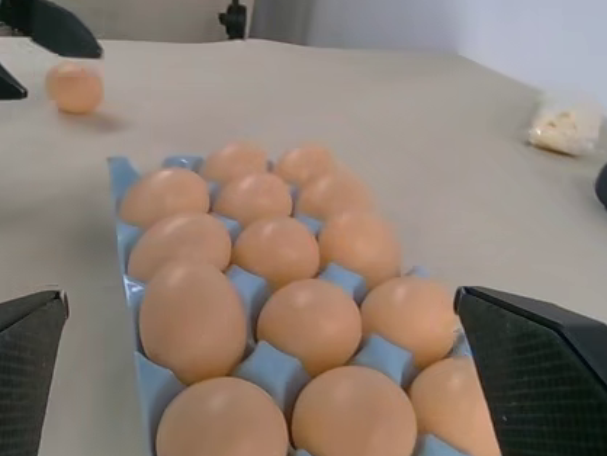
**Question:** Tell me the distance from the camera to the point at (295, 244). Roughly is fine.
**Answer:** about 26cm

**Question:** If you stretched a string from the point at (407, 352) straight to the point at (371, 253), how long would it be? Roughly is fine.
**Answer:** about 6cm

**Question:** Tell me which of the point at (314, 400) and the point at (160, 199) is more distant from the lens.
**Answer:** the point at (160, 199)

